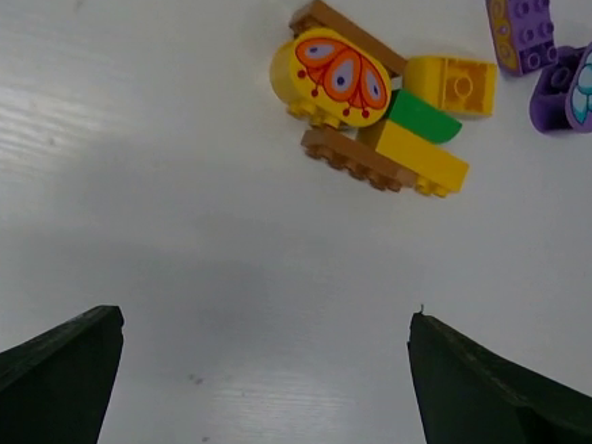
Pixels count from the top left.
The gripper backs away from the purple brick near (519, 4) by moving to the left.
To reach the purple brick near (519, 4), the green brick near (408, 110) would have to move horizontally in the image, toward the right.
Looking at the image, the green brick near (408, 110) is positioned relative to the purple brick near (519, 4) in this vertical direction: down.
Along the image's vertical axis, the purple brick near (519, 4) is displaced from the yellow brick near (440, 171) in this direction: up.
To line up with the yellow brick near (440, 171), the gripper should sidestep right.
